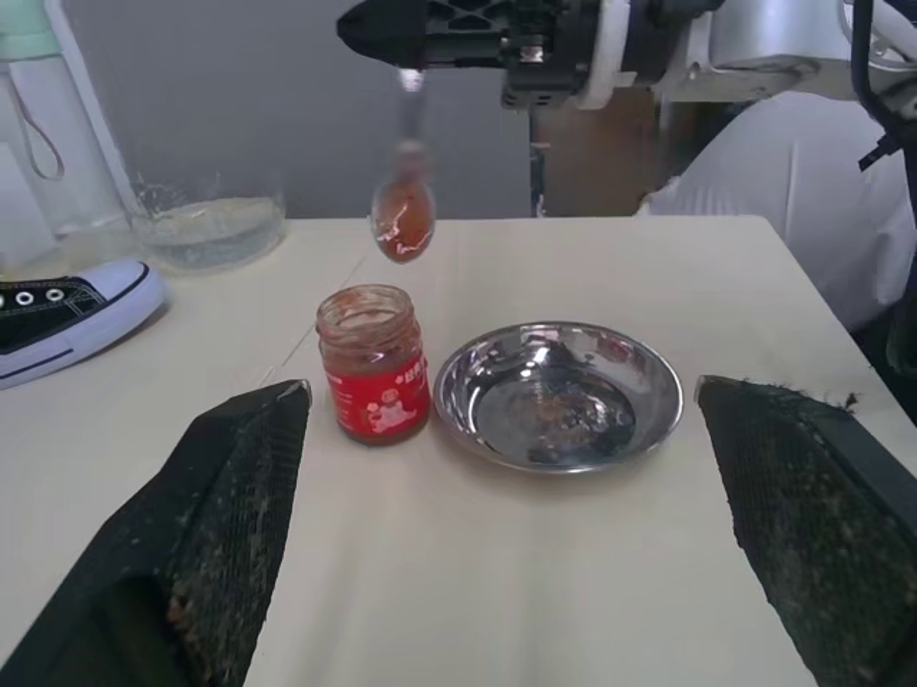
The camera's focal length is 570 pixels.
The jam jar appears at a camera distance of thirty centimetres.
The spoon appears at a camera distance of twenty-four centimetres.
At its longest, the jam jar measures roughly nine centimetres.
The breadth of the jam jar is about five centimetres.
